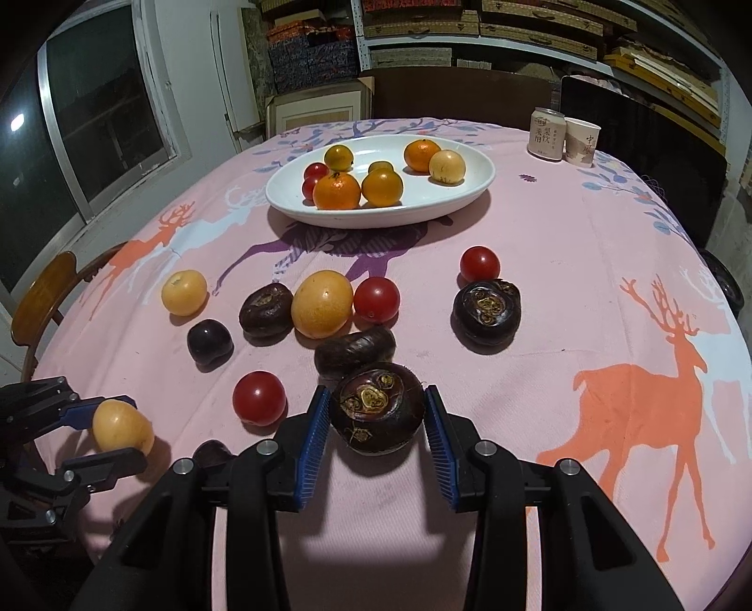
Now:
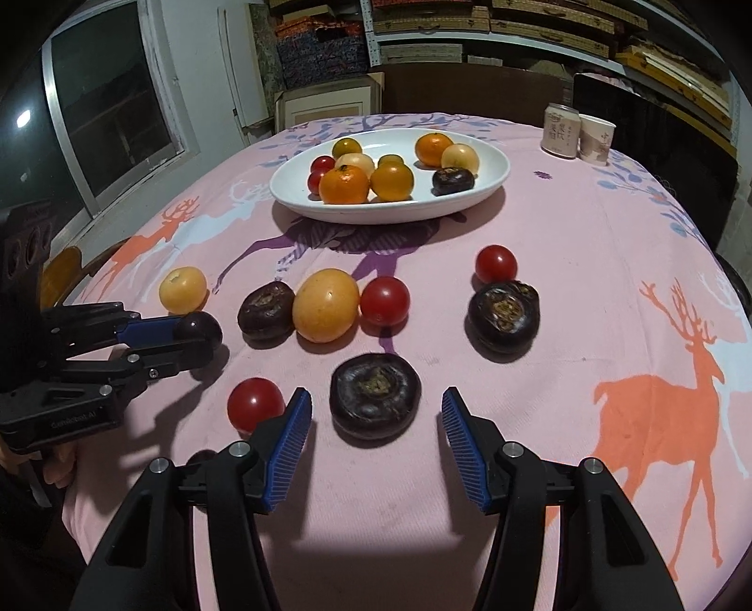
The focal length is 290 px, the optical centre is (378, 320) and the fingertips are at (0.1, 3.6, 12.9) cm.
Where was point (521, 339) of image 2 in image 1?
[503, 332]
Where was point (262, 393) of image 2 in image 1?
[265, 385]
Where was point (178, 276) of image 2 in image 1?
[180, 279]
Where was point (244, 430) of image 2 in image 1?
[249, 420]
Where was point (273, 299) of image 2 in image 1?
[273, 299]
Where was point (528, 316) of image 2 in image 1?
[509, 311]
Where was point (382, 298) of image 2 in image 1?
[374, 297]
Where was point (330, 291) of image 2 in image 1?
[326, 291]
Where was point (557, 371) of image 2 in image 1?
[538, 361]
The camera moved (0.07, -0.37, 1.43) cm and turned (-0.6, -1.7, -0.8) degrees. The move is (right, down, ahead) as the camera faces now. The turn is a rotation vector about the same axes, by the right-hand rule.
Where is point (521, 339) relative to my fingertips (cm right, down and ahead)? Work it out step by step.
Match in image 1: (503, 332)
Lens distortion: small
Corrected for the turn = (503, 332) rotated by (0.6, 1.7, 0.8) degrees = (513, 331)
Parallax in x = 513 − 521 = -8 px, too small to triangulate
Estimated depth ≈ 14.0 cm
Right of the camera ≈ 7.6 cm
Down from the camera ≈ 1.0 cm
Offset = (right, down, depth) − fingertips = (7.6, 1.0, 14.0) − (0.1, 3.6, 12.9) = (7.5, -2.6, 1.1) cm
Would closing now pinch that exact spot? no
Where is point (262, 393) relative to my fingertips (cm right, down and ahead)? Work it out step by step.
Match in image 1: (265, 385)
Lens distortion: too large to triangulate
Estimated depth ≈ 12.7 cm
Right of the camera ≈ -5.5 cm
Down from the camera ≈ 3.5 cm
Offset = (right, down, depth) − fingertips = (-5.5, 3.5, 12.7) − (0.1, 3.6, 12.9) = (-5.6, -0.1, -0.2) cm
Would closing now pinch that exact spot? no
